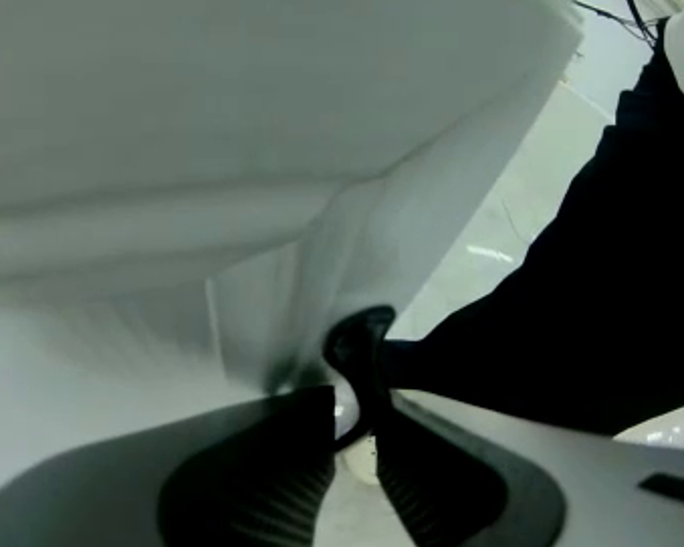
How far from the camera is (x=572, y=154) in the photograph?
5.239ft

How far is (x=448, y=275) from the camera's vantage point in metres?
0.95

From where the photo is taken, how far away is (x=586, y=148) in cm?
149.3

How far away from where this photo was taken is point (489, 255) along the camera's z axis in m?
1.06

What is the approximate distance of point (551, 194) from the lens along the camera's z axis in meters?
1.55

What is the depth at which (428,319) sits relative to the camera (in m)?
0.84

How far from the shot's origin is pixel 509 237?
3.819 feet
